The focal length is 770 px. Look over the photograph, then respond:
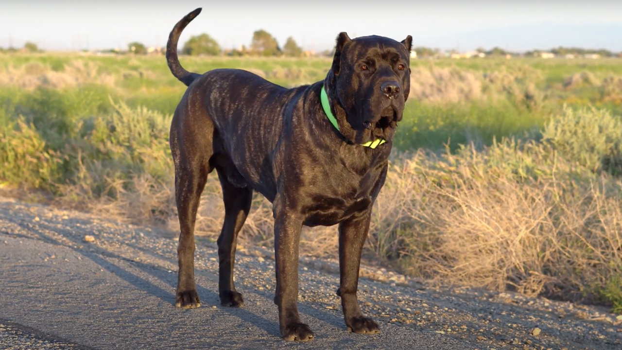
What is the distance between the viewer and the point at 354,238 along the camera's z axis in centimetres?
531

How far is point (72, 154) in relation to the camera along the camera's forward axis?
13.3m

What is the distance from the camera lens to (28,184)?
42.9 feet

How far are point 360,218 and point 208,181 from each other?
240 inches

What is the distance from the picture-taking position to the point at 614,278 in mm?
7359

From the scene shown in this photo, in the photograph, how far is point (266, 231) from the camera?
9805 millimetres

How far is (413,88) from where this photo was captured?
24828 mm

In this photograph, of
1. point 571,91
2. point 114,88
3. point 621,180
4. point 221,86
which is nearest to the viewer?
point 221,86

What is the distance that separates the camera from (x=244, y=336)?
197 inches

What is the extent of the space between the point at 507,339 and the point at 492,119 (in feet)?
36.9

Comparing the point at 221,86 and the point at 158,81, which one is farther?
the point at 158,81

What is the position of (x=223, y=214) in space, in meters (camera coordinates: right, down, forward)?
(-1.13, 0.51, 10.02)

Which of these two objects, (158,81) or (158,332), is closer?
(158,332)

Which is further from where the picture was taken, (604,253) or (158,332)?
(604,253)

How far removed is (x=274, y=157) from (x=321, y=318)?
1220mm

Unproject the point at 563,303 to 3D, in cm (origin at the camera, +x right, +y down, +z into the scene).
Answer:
(237, 121, 727)

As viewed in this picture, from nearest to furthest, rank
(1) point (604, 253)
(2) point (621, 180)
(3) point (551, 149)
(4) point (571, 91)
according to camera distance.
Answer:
(1) point (604, 253) → (2) point (621, 180) → (3) point (551, 149) → (4) point (571, 91)

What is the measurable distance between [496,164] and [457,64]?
6038cm

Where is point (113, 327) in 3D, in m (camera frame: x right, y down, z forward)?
(-1.29, 1.00, 5.09)

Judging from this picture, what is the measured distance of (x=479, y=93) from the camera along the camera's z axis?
2466 cm

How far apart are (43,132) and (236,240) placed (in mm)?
9605

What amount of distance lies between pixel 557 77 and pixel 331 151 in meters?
48.2

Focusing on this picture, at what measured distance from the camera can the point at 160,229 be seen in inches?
405
